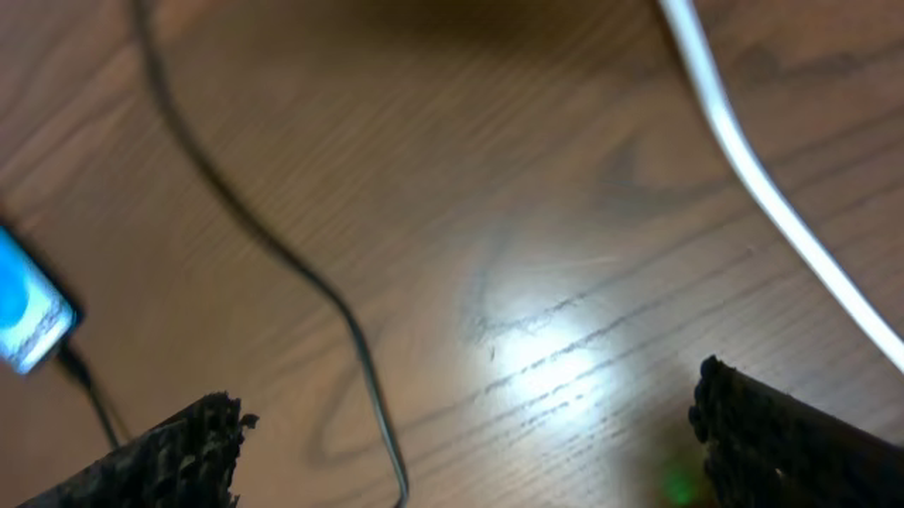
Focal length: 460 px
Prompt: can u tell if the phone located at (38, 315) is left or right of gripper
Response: Left

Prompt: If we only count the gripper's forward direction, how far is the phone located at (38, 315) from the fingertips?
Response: 17.4 centimeters

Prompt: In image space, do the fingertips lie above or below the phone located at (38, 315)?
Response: Below

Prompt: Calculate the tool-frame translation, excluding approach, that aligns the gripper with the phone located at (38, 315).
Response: Left 26.3 centimeters / down 8.7 centimeters

